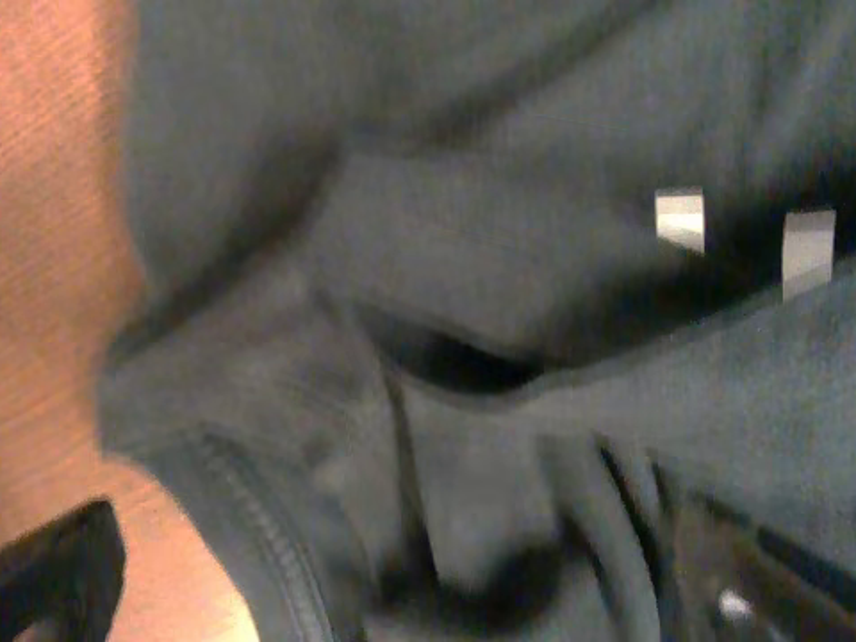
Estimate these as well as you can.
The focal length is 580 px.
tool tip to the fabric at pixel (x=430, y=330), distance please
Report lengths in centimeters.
7.7 cm
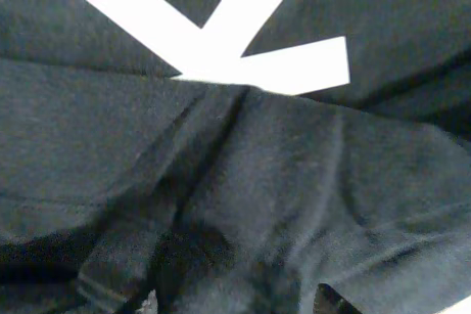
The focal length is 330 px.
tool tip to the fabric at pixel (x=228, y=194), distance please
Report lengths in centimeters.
3.7 cm
